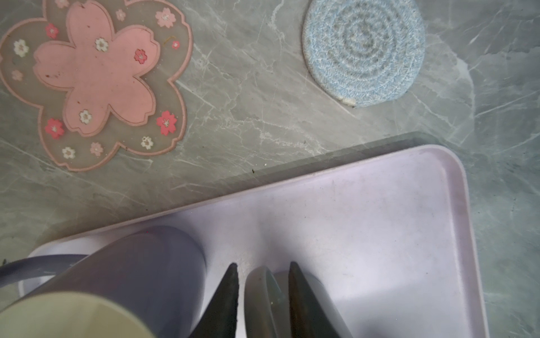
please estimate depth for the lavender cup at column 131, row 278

~3.9 inches.

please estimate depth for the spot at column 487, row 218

~7.2 inches.

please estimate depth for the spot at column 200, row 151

~6.5 inches.

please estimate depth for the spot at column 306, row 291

~2.9 inches.

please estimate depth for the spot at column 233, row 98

~6.5 inches.

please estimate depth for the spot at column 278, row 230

~6.7 inches.

